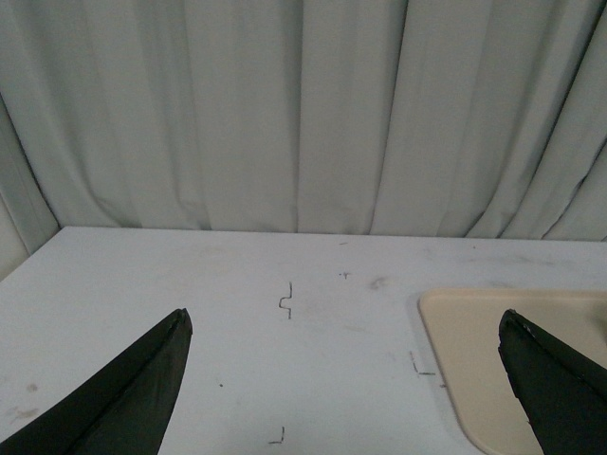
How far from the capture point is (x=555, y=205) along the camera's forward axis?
561mm

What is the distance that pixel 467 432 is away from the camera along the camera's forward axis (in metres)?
0.33

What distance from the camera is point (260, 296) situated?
487mm

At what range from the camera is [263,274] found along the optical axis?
52.5cm

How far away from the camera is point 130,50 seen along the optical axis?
44.6 centimetres

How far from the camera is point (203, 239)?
1.962 ft

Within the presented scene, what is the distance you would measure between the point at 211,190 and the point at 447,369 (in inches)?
15.32

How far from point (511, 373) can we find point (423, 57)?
42.8 cm

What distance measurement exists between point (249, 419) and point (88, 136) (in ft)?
1.42

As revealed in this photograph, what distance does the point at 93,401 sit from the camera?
0.219 ft

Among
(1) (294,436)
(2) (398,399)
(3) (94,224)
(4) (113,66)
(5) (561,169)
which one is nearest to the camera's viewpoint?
(1) (294,436)

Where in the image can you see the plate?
(465, 346)

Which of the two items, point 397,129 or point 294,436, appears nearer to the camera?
point 294,436

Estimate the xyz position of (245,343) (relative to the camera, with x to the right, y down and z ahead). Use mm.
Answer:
(-65, 123, 419)

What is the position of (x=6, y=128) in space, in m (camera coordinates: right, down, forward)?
(-0.398, -0.140, 0.502)

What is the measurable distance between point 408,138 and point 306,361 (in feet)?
1.01

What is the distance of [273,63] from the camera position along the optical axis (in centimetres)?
45.5

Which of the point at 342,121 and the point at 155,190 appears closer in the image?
the point at 342,121
